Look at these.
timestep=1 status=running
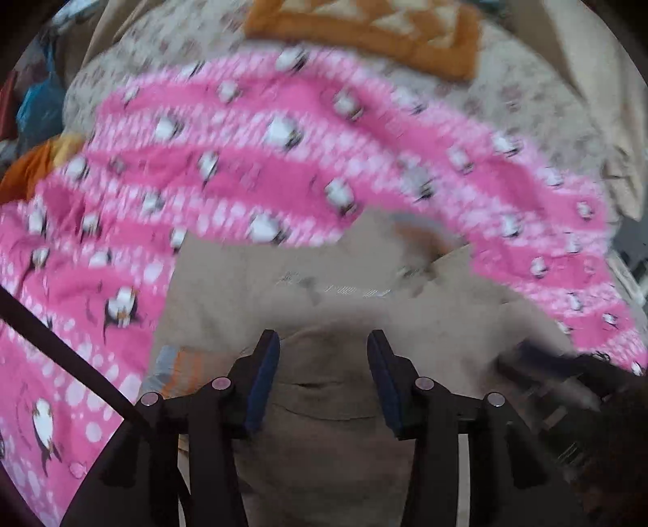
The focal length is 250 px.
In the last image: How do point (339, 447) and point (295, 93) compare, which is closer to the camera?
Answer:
point (339, 447)
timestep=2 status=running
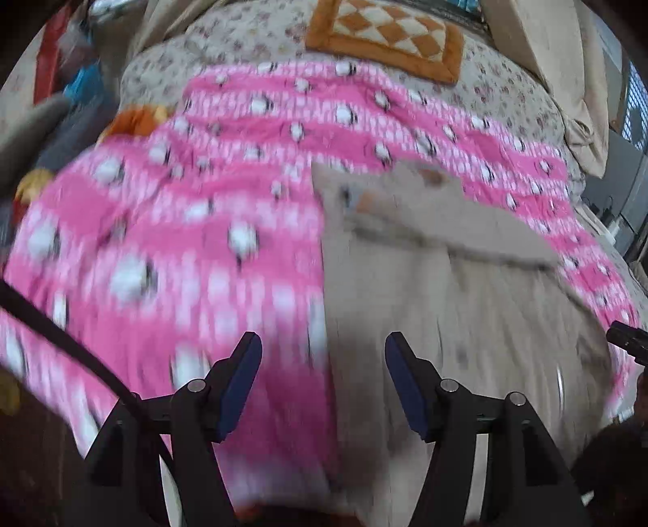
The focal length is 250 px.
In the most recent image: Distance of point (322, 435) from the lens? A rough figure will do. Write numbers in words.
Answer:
five inches
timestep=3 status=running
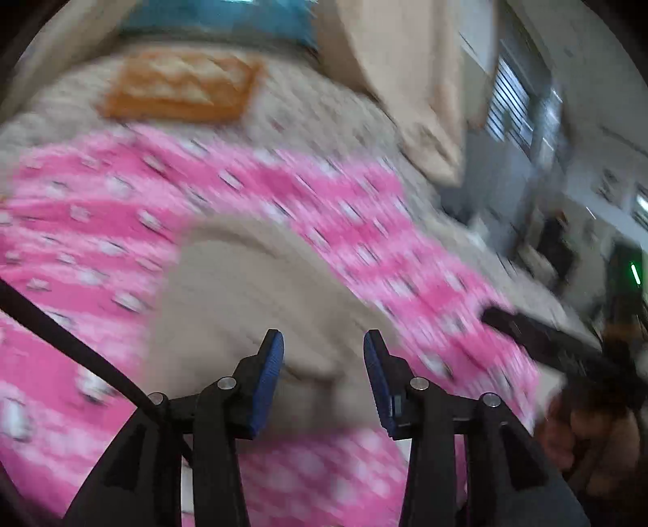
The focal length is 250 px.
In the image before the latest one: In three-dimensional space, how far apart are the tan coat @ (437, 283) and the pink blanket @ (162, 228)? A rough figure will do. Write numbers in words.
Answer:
twelve inches
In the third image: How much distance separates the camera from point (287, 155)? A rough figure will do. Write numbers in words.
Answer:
twenty-one inches
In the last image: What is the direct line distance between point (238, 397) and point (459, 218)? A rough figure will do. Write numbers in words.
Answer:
thirty-eight inches
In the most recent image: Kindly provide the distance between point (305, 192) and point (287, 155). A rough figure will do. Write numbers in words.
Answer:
four inches
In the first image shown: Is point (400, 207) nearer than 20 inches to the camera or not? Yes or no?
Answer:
yes
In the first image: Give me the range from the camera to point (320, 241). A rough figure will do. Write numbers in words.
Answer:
twelve inches
